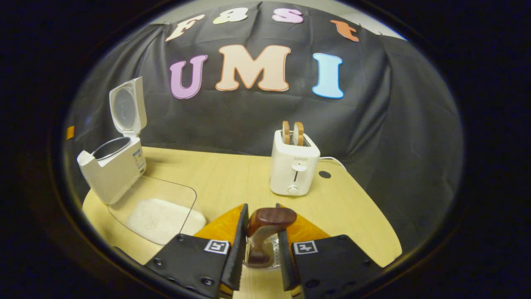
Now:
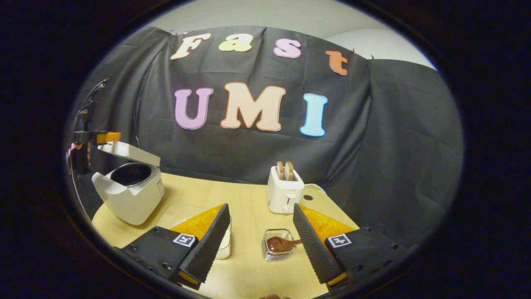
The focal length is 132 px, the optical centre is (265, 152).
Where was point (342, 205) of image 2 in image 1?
[364, 188]
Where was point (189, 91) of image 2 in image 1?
[183, 62]
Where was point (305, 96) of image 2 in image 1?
[315, 55]
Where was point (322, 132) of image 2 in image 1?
[339, 93]
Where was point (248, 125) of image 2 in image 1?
[248, 85]
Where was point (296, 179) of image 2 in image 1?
[308, 144]
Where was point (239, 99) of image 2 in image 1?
[235, 60]
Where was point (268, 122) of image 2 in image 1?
[272, 81]
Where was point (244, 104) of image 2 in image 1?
[242, 64]
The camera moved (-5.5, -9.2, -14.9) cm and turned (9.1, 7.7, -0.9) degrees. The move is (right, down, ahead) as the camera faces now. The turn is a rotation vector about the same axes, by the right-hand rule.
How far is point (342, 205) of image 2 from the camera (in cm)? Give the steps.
Match in image 1: (364, 188)
Lens distortion: too large to triangulate
Estimated depth ≈ 87.0 cm
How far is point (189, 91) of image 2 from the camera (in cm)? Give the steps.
Match in image 1: (183, 62)
Lens distortion: too large to triangulate
Estimated depth ≈ 64.1 cm
